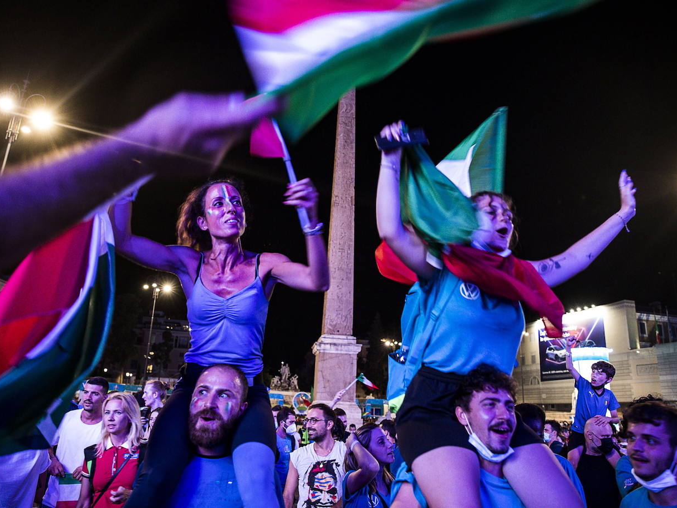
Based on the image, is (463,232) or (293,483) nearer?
(463,232)

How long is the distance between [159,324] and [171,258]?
254 feet

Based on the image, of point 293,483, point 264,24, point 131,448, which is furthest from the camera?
point 293,483

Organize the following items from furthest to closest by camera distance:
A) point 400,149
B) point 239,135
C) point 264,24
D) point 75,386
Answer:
point 400,149 > point 264,24 > point 75,386 > point 239,135

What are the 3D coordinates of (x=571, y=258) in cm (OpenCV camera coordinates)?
(145, 3, 339)

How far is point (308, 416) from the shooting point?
22.3 ft

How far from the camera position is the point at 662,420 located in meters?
3.78

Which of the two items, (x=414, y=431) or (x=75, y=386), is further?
(x=414, y=431)

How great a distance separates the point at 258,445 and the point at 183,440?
0.38 metres

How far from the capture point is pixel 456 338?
286 centimetres

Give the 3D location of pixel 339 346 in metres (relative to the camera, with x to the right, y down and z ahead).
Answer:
(0.02, 3.60, 20.99)

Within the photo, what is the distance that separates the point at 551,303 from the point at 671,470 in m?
1.85

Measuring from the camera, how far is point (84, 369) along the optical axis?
2083mm

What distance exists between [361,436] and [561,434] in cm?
761

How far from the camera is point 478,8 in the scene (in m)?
2.62

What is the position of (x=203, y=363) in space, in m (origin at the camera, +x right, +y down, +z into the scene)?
(-0.77, 0.62, 3.06)

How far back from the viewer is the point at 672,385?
3657 centimetres

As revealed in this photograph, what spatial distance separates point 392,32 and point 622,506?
3.85 m

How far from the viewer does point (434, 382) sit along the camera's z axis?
2.81m

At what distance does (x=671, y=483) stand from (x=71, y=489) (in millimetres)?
5809

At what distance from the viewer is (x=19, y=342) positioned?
1.94 meters

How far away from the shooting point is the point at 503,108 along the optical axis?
13.4ft

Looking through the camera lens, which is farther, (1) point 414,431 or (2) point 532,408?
(2) point 532,408
